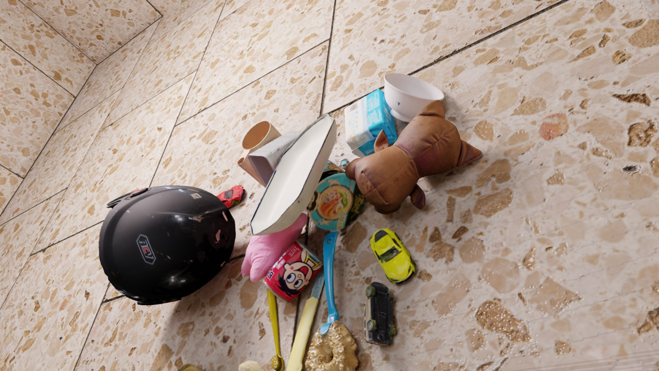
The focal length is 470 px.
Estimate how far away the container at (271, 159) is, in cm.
99.2
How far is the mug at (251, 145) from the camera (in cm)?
105.9
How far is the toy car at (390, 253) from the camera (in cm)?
73.8
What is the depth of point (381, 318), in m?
0.665
